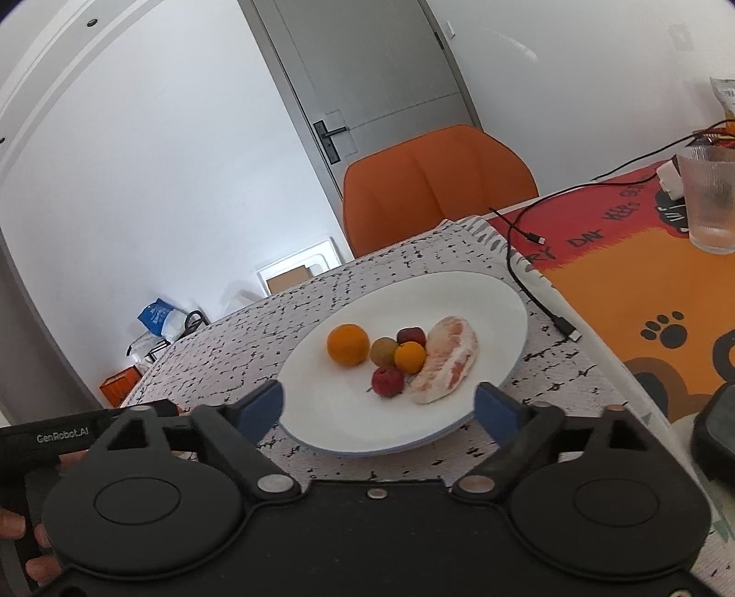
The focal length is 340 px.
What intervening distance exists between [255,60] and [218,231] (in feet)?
3.16

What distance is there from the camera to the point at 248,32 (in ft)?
4.17

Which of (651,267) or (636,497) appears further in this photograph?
(651,267)

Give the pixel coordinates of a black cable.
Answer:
[544, 308]

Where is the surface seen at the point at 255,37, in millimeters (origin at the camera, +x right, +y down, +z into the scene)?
(-627, -1367, 1282)

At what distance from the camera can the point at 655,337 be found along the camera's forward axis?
0.632ft

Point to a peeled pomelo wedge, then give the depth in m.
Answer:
[447,361], 0.237 m

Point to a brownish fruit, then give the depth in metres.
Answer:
(384, 351), 0.275 metres

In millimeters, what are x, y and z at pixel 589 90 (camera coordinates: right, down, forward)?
(560, -564, 648)

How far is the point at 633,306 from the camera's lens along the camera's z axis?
0.755 feet

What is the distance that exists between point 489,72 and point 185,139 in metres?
1.55

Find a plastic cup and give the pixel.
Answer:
(709, 201)

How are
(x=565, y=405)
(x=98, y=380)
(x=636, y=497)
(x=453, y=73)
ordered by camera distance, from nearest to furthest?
1. (x=636, y=497)
2. (x=565, y=405)
3. (x=453, y=73)
4. (x=98, y=380)

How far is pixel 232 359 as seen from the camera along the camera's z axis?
427 millimetres

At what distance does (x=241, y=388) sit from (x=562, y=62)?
1079 millimetres

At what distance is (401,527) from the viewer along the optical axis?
4.6cm

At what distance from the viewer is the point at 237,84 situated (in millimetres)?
1399

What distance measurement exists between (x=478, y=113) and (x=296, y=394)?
170.8 cm

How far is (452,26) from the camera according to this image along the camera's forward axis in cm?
118.5

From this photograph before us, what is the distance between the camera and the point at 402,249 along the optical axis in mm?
541

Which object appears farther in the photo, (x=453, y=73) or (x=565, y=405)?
(x=453, y=73)
